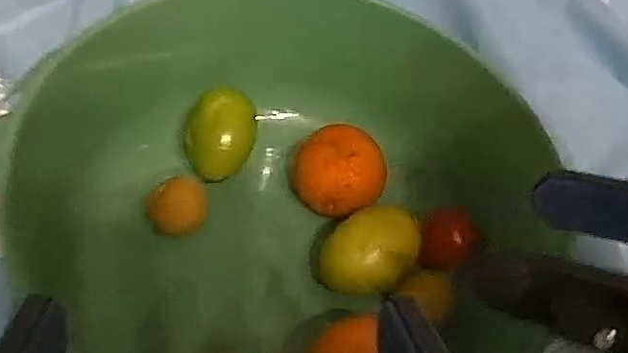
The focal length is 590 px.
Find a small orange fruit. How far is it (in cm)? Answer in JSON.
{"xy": [177, 204], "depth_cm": 24.7}
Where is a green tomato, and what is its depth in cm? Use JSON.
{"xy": [220, 132], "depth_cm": 26.8}
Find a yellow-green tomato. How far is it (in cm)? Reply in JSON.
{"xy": [369, 247], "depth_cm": 22.8}
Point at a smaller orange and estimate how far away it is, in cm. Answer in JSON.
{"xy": [340, 169], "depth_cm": 25.0}
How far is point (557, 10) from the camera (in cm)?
41.5
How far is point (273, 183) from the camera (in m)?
0.279
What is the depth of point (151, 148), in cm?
27.6
